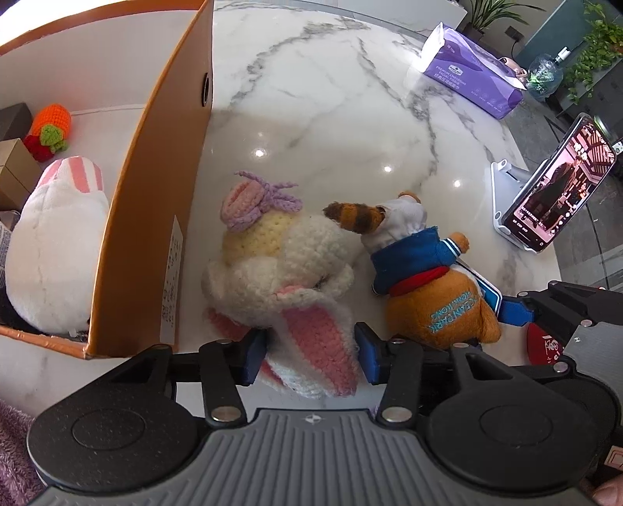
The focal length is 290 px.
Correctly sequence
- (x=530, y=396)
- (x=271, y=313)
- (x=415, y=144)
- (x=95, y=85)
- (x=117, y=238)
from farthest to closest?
1. (x=415, y=144)
2. (x=95, y=85)
3. (x=271, y=313)
4. (x=117, y=238)
5. (x=530, y=396)

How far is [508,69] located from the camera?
286mm

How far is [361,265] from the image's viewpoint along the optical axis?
0.209 m

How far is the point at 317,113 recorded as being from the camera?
0.242 metres

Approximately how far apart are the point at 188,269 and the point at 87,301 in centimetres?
7.3

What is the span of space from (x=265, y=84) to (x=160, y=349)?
0.251 m

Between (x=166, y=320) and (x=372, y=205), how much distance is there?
167 millimetres

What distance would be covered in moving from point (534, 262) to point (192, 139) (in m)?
0.352

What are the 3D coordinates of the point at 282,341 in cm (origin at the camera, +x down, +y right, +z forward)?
(3.4, -1.2, 11.9)

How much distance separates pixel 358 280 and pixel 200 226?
0.115 metres

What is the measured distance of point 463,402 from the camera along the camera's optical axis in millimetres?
58

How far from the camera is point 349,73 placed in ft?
0.906

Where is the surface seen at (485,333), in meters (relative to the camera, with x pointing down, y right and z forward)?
(0.050, 0.121, 0.172)

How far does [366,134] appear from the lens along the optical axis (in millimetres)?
247

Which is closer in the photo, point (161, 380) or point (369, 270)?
point (161, 380)

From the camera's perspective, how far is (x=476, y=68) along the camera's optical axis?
10.47 inches

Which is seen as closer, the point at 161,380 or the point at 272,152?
the point at 161,380

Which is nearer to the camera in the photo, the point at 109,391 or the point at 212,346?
the point at 109,391

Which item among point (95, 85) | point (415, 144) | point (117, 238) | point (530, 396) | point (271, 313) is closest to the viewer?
point (530, 396)

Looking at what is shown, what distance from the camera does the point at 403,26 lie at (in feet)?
3.565

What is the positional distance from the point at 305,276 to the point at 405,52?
1.303ft

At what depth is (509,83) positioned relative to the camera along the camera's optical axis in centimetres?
26.4

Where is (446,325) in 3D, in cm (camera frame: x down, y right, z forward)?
(4.0, 8.3, 16.3)
